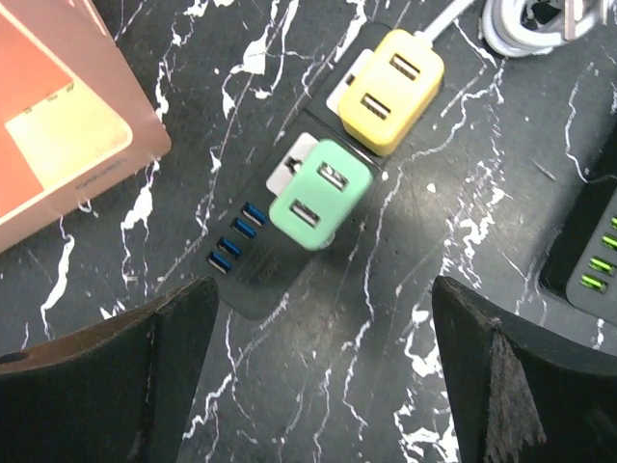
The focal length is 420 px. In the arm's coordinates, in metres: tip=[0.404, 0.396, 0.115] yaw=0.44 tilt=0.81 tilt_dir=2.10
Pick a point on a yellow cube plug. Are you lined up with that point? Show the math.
Yellow cube plug: at (392, 91)
Going straight down, the gripper lands at: (342, 255)
Gap right in the picture ≈ 0.026 m
Gap up in the picture ≈ 0.071 m
Picture right, in the arm's axes = (cos(yaw), sin(yaw)) = (cos(0.44), sin(0.44)) = (0.905, 0.426)
Picture up, in the arm's axes = (-sin(yaw), cos(yaw)) = (-0.426, 0.905)
Move = gap right × picture right + gap up × picture up = 0.026 × (0.905, 0.426) + 0.071 × (-0.426, 0.905) = (-0.007, 0.075) m
Goal = tip + move = (0.404, 0.396) + (-0.007, 0.075) = (0.397, 0.471) m
Distance to move = √((-0.007)² + 0.075²) = 0.075 m
Lined up (within 0.02 m)? 0.075 ≥ 0.02, so no
